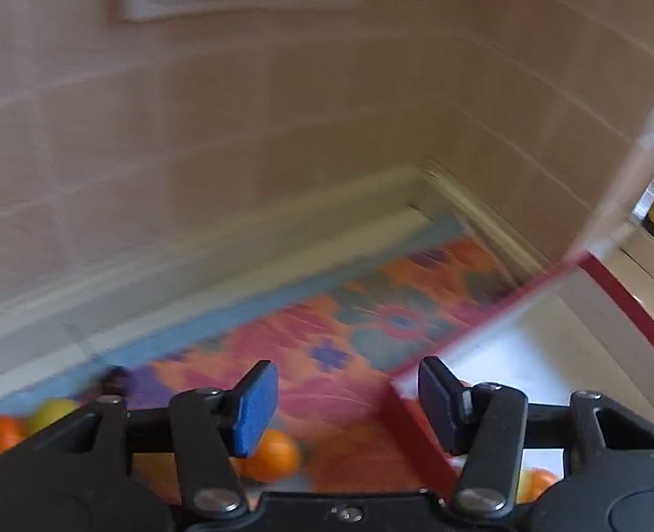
* **range to pixel (536, 267):** 418 mm
* **pixel (220, 48) depth (from camera):** 263 mm
* **pixel (220, 48)–pixel (20, 103) distance:** 131 mm
* **closest to lens, pixel (242, 25) or pixel (2, 180):** pixel (2, 180)
* **pixel (229, 359) distance from lens:** 337 mm
